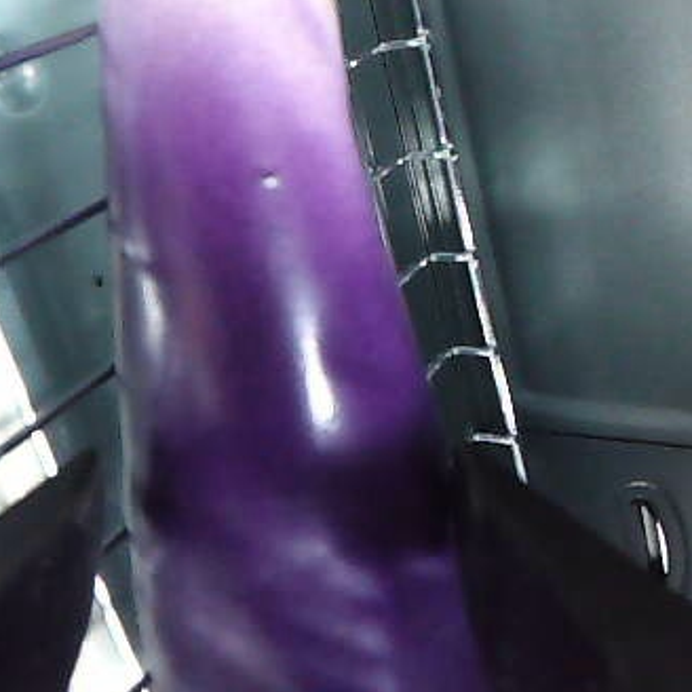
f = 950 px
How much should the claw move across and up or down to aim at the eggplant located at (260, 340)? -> Shift 3mm to the left and 24mm up.
